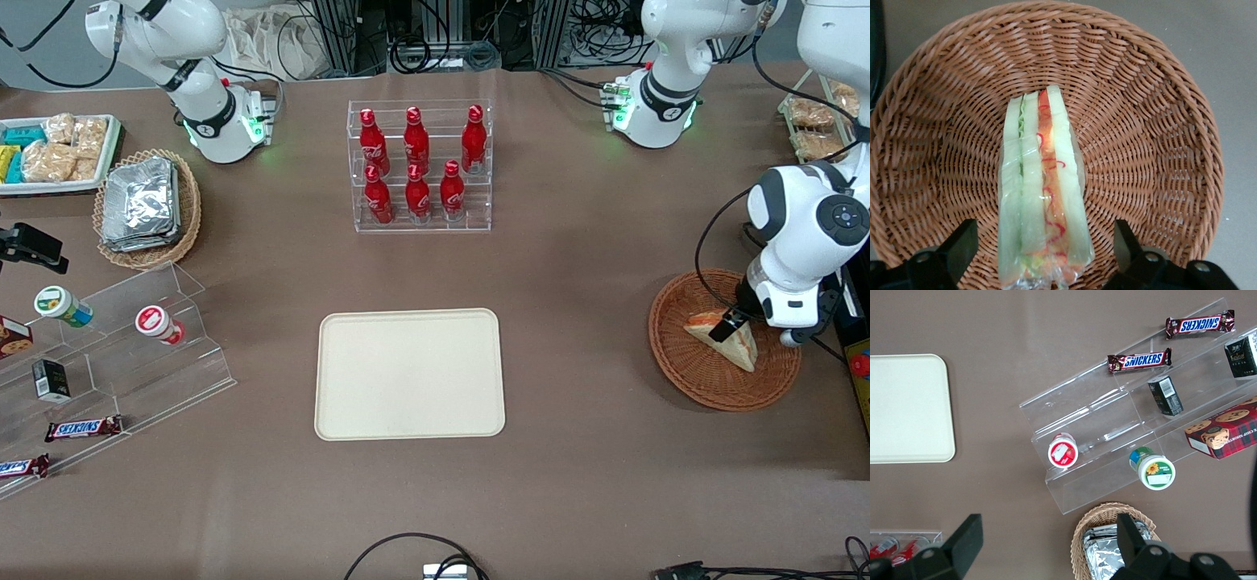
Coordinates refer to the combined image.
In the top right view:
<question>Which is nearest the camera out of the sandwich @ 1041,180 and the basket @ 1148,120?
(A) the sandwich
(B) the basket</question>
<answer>(A)</answer>
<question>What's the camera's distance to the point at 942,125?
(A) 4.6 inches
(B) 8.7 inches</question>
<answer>(B)</answer>
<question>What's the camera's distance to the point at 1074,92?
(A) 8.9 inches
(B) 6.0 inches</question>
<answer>(A)</answer>
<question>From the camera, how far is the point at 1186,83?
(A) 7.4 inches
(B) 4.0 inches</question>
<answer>(A)</answer>
